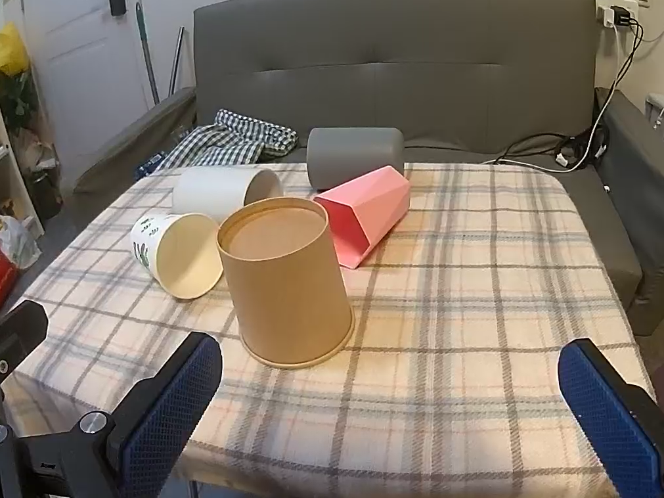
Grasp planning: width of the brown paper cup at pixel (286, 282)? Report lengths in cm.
7.1 centimetres
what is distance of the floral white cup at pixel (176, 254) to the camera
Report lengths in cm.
29.5 centimetres
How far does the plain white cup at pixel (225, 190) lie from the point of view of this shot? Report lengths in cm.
34.4 centimetres
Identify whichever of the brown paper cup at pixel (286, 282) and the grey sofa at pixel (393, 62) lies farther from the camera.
the grey sofa
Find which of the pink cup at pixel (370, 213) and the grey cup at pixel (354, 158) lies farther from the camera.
the grey cup
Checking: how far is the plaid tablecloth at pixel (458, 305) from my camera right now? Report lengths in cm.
30.0 centimetres
